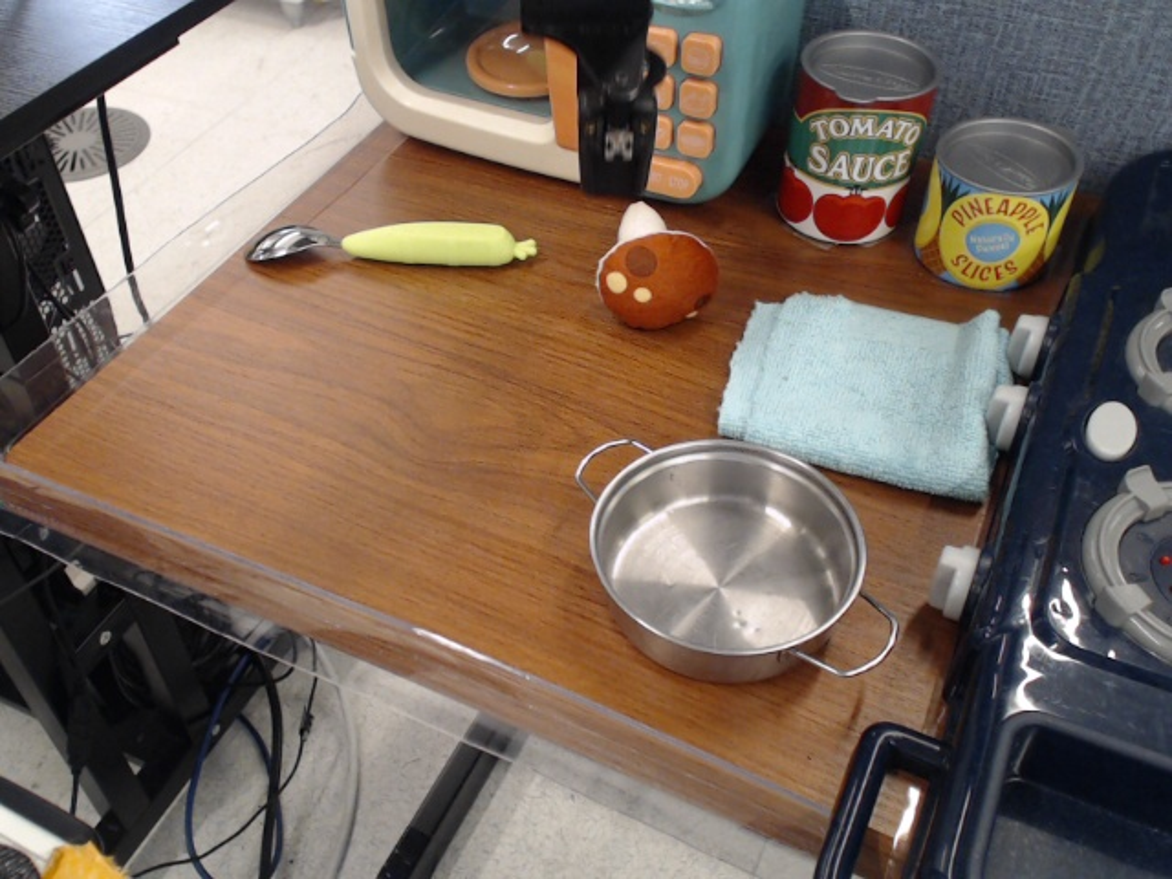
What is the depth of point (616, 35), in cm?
40.6
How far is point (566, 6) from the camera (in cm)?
39.9
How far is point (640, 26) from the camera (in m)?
0.406
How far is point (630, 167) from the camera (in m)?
0.436
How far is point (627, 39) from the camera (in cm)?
40.5
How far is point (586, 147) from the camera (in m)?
0.416
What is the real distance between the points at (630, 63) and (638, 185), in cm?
5.3
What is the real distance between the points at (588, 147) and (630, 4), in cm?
5.2
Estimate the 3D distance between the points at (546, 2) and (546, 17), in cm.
0.6
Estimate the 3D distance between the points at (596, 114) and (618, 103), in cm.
1.4
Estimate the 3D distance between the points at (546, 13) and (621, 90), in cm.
4.4
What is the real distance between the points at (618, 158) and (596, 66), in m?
0.045
